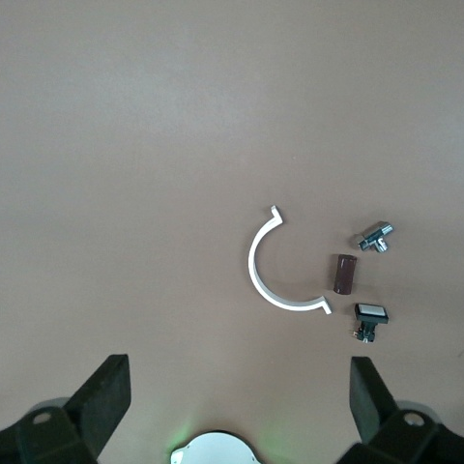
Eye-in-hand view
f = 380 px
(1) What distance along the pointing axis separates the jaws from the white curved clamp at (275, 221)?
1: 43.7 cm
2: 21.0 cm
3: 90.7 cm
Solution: 1
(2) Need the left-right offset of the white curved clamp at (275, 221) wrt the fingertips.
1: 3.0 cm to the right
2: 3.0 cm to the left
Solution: 1
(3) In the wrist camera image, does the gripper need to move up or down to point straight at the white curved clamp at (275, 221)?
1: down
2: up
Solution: 2
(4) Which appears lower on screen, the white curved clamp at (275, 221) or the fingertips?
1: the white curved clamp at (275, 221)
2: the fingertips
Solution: 2
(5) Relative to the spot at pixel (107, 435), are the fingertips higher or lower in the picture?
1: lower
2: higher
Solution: 2
